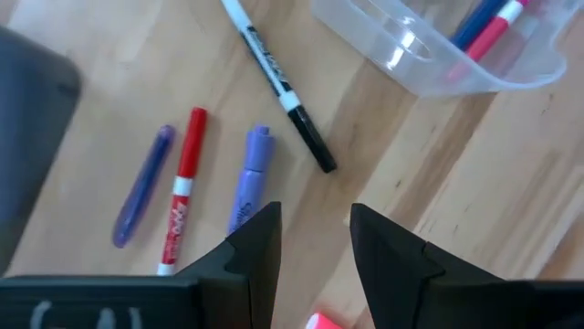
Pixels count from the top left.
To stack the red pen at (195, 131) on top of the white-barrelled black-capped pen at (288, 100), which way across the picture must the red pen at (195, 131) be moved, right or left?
right

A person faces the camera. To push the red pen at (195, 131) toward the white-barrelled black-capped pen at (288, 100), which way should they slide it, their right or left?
left

